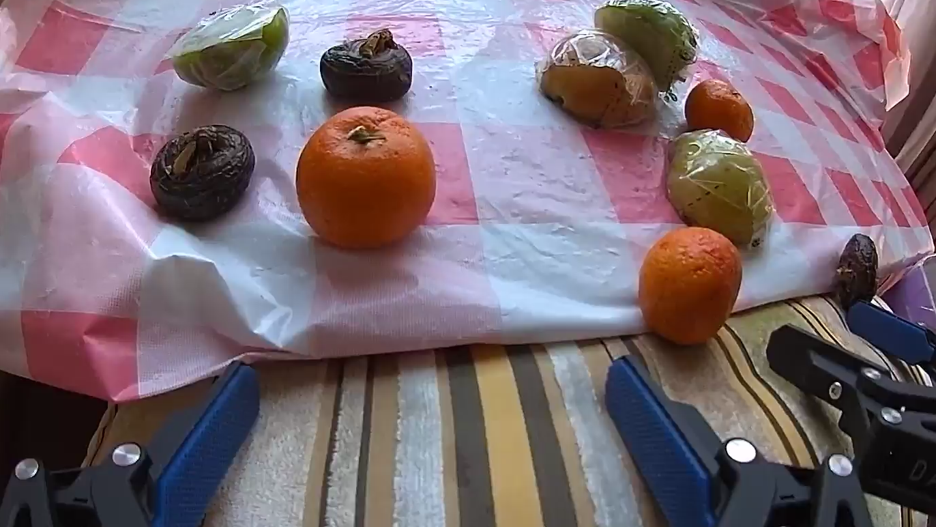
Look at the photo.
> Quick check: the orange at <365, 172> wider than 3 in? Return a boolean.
False
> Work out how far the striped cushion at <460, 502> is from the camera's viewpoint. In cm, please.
About 8.9 cm.
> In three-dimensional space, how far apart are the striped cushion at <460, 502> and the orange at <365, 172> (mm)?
About 89 mm.
